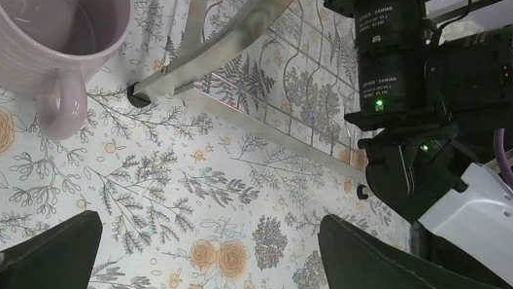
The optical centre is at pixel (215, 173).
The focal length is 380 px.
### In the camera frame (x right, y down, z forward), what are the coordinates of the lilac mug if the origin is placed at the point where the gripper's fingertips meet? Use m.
(-0.130, -0.148, 0.151)

